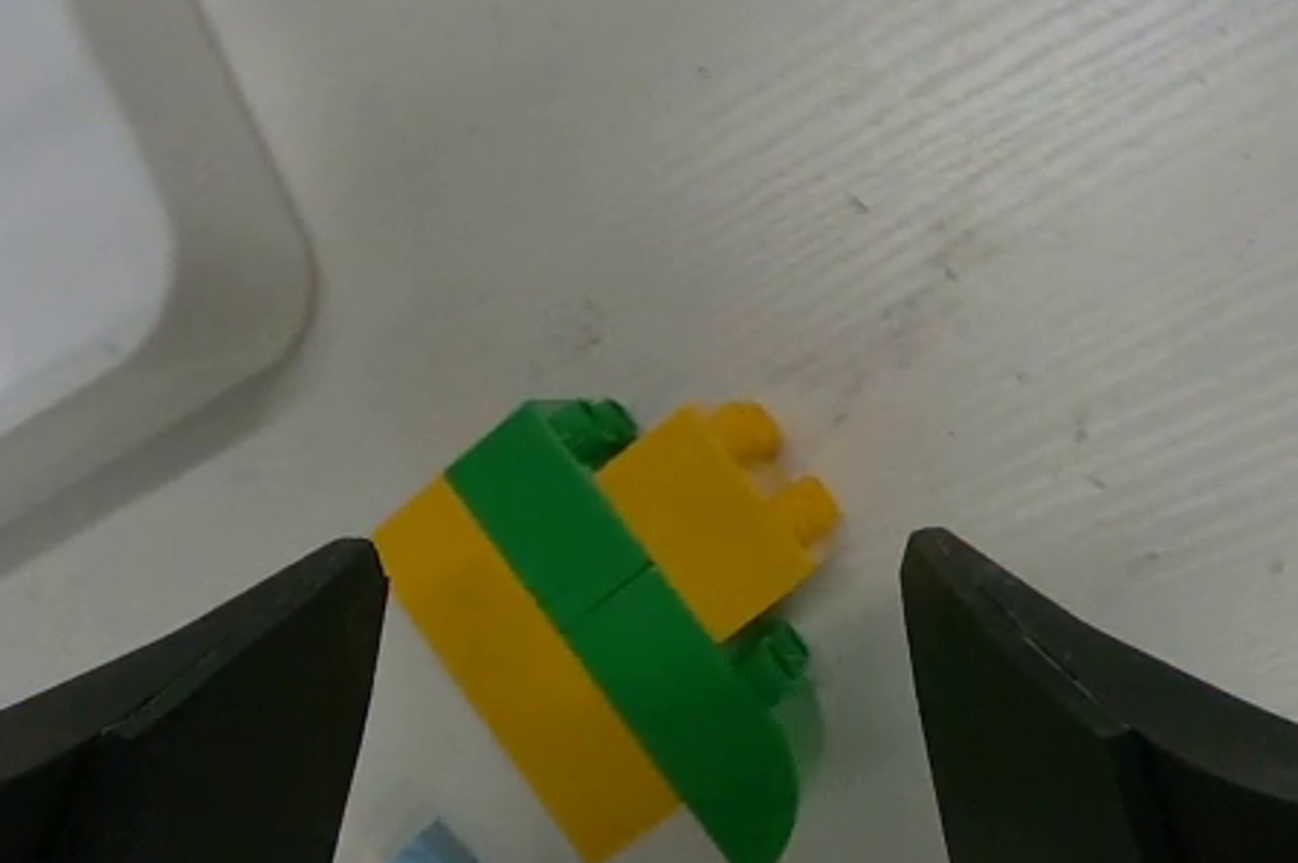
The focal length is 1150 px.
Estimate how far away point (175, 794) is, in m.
0.088
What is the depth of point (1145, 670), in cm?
9.5
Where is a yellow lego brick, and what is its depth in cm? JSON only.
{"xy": [522, 679], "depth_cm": 17.9}
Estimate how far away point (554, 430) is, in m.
0.179
